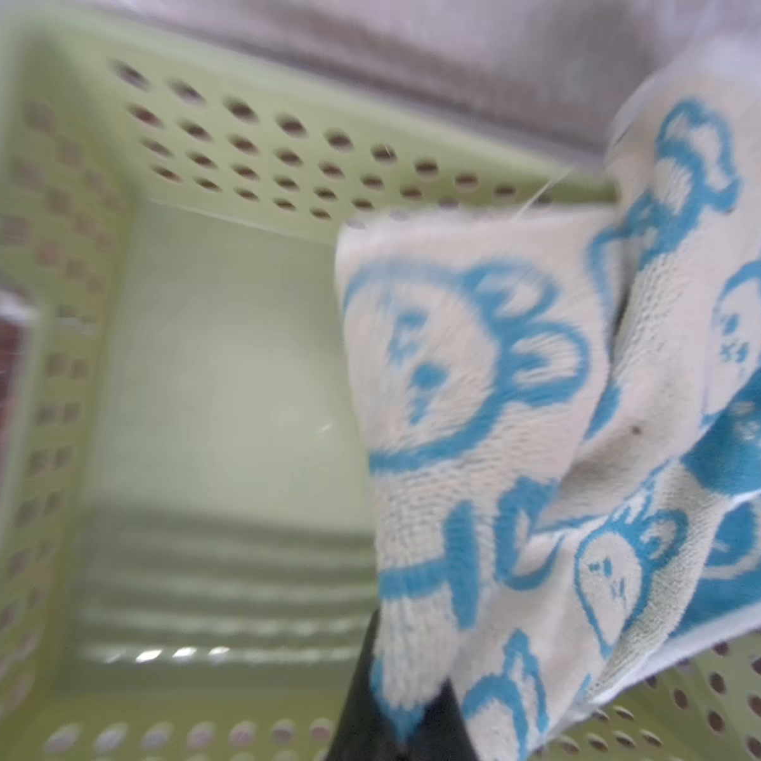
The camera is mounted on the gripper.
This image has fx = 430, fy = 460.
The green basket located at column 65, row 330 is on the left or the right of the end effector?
left
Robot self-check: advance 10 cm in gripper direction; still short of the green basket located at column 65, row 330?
no
